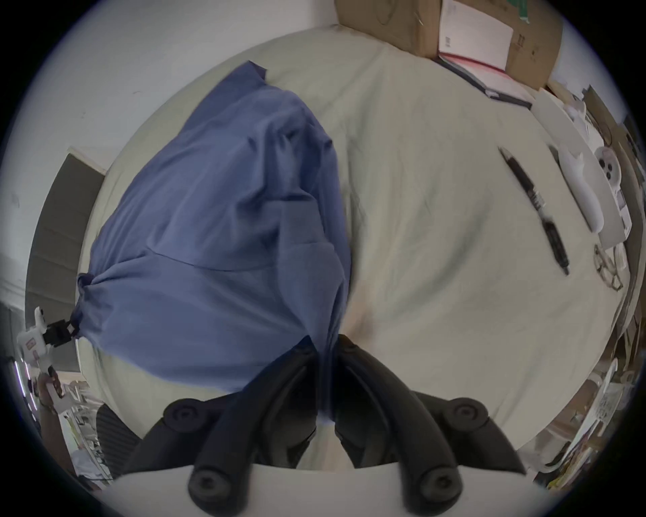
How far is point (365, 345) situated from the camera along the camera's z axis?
0.11 m

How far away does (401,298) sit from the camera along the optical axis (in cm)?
11.2

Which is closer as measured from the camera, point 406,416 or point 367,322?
point 406,416

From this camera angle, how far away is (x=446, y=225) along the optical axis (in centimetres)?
11.6

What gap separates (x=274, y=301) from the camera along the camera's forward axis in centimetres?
13.6

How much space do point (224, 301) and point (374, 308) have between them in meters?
0.11

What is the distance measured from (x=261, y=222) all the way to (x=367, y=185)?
0.286ft

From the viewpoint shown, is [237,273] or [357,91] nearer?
[237,273]

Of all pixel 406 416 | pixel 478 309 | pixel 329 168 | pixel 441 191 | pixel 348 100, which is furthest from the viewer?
pixel 348 100

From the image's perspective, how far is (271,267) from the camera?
0.14 meters

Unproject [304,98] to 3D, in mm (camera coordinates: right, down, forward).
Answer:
(-22, -195, 179)

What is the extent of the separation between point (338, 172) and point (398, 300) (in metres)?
0.11

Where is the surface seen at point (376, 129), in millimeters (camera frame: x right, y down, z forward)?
(49, -119, 146)

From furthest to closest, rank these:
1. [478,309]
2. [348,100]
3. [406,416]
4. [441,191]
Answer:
[348,100] → [441,191] → [478,309] → [406,416]

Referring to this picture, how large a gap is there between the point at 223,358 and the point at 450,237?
7.75 inches

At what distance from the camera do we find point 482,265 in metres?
0.10

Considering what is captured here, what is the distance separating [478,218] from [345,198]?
0.11 meters

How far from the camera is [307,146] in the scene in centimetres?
15.5

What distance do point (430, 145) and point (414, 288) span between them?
0.13 m

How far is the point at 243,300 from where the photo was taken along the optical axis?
0.14 metres

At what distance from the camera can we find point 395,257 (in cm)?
11.8

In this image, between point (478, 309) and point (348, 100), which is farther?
point (348, 100)

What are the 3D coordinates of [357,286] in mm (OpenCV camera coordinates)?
(22, 18, 121)
